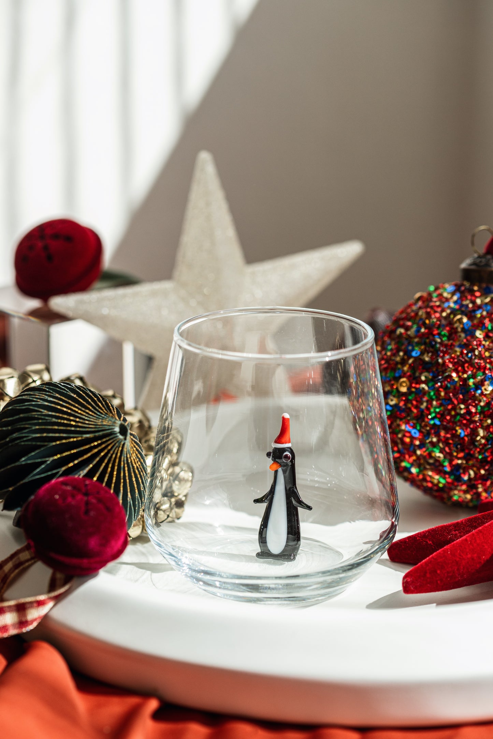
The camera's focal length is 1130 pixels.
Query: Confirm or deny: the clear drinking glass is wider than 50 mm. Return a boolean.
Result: true
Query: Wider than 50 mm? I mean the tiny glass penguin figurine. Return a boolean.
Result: false
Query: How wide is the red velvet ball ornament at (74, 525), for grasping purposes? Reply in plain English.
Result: The real width of the red velvet ball ornament at (74, 525) is roughly 37 mm.
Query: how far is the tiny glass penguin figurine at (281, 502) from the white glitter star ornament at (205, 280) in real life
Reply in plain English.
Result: In the real scene, the white glitter star ornament at (205, 280) and the tiny glass penguin figurine at (281, 502) are separated by 309 mm, point to point.
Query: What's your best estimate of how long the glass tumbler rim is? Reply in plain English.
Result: Tip to tip, the glass tumbler rim measures about 70 mm.
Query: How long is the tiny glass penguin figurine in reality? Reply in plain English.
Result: The object referred to as the tiny glass penguin figurine is roughly 53 mm long.
